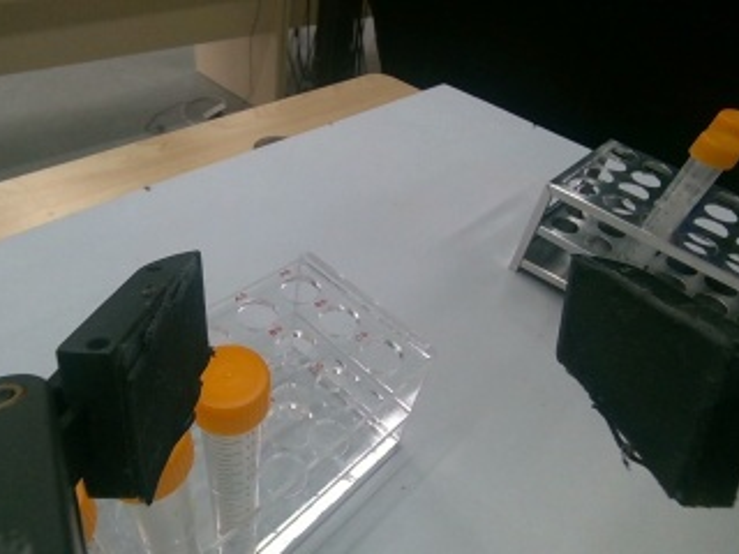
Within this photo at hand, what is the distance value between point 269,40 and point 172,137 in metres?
1.41

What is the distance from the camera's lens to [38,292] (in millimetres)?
283

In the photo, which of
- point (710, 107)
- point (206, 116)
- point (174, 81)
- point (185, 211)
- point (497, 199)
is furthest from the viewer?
point (174, 81)

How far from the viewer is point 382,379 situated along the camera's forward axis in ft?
0.63

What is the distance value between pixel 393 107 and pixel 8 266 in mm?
397

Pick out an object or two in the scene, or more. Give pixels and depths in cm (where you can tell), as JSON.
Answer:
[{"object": "metal rack", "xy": [654, 231], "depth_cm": 29.9}, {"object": "orange-capped tube", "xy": [232, 446], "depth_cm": 12.6}, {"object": "clear rack", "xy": [352, 377]}]

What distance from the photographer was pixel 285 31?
5.503 ft

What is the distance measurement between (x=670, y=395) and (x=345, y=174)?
37.9cm

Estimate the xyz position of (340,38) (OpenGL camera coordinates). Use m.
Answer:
(-0.086, 0.694, -1.450)

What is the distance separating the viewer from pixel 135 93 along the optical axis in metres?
2.00

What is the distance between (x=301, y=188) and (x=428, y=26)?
112.4cm

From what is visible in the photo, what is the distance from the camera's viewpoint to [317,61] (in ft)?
4.91

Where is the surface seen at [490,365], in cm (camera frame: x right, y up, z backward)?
(7.0, -5.2, -29.9)

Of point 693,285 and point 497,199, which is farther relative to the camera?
point 497,199

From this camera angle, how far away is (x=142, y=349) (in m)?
0.07

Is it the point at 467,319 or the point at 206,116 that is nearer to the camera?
the point at 467,319

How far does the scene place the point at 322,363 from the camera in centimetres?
19.4

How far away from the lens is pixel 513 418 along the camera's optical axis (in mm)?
275
